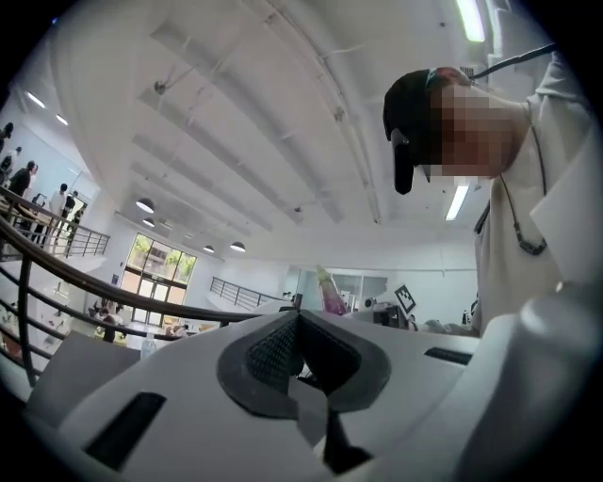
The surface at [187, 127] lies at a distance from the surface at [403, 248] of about 5.70 metres.
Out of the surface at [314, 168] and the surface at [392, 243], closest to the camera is the surface at [314, 168].
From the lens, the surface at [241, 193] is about 4.14 metres away.
